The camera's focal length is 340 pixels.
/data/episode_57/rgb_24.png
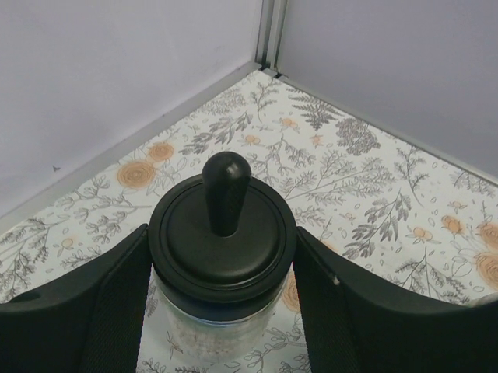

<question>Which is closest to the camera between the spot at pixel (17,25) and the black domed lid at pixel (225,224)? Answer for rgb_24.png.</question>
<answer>black domed lid at pixel (225,224)</answer>
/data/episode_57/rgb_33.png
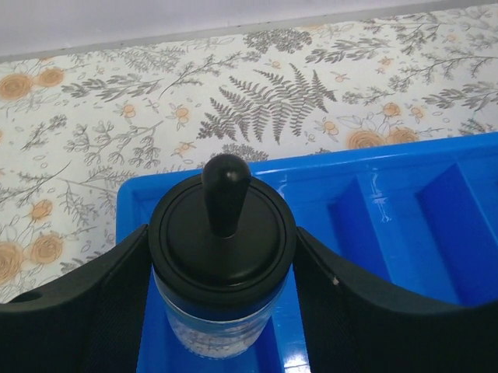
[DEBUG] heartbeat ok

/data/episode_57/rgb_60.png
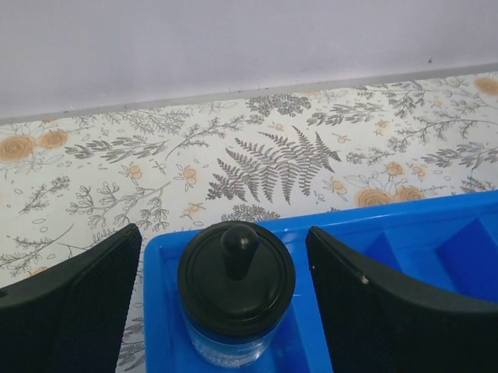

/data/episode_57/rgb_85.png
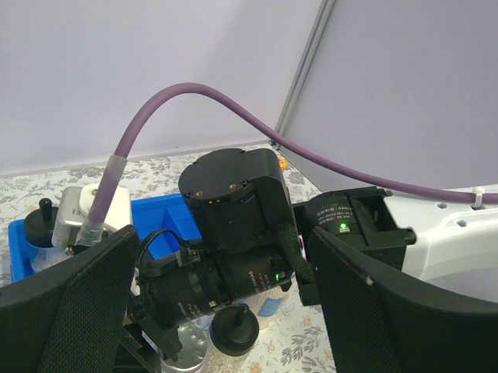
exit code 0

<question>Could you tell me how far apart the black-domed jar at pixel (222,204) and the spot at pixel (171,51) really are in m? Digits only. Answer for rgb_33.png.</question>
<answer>0.335</answer>
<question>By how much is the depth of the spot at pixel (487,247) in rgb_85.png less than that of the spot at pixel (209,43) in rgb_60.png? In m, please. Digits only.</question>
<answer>0.135</answer>
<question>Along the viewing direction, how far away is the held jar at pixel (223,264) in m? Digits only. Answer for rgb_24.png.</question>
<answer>0.123</answer>
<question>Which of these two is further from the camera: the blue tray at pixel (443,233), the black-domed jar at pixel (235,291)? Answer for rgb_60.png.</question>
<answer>blue tray</answer>
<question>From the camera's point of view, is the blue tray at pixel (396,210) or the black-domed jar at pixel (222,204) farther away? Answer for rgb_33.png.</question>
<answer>blue tray</answer>
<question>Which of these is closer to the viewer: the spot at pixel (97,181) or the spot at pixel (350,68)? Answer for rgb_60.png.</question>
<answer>spot at pixel (97,181)</answer>
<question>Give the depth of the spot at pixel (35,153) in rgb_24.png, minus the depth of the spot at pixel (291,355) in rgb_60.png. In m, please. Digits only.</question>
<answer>0.066</answer>
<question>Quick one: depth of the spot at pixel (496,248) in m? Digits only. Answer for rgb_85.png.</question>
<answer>0.253</answer>
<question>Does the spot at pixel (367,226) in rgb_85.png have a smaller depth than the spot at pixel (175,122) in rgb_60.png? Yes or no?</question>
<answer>Yes</answer>
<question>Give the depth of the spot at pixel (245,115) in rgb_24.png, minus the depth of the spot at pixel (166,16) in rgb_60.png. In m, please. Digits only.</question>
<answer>0.080</answer>
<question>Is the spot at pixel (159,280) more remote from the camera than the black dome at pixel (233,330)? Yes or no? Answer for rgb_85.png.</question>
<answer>No</answer>
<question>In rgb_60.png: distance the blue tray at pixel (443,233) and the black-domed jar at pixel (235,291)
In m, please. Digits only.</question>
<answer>0.205</answer>
